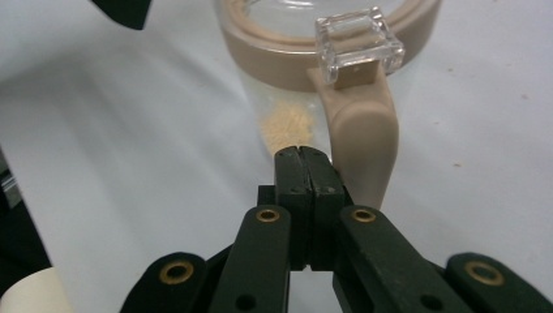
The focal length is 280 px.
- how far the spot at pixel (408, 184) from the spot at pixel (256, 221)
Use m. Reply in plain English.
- Straight-line distance, the spot at pixel (408, 184) to the spot at pixel (256, 221): 0.113 metres.
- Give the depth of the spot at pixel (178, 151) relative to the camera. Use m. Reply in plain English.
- The spot at pixel (178, 151) has a depth from the camera of 0.190 metres.
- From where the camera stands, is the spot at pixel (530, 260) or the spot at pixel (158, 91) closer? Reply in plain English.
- Of the spot at pixel (530, 260) and the spot at pixel (158, 91), the lower depth value goes to the spot at pixel (530, 260).
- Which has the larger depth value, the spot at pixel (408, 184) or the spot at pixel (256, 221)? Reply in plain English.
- In this photo, of the spot at pixel (408, 184) and the spot at pixel (256, 221), the more distant one is the spot at pixel (408, 184).
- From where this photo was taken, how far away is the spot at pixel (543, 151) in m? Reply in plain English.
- Along the camera's viewing axis, the spot at pixel (543, 151) is 0.147 metres out.
